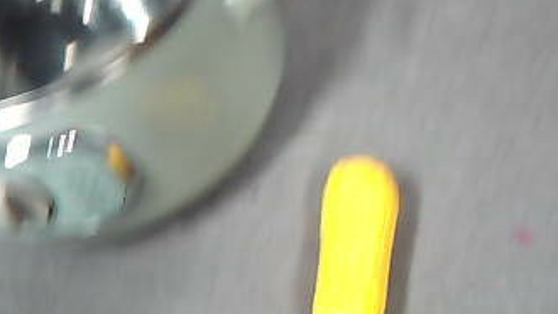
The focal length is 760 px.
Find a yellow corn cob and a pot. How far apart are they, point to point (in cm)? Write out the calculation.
Yellow corn cob: at (361, 196), depth ≈ 40.9 cm
Pot: at (49, 22), depth ≈ 49.1 cm
Gap across the image ≈ 22.3 cm
Depth gap = 49.1 - 40.9 = 8.2 cm
Distance = √(gap across the image² + depth gap²) = √(22.3² + 8.2²) = 23.8 cm
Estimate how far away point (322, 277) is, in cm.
40.1
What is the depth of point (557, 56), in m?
0.460
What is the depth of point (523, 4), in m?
0.486
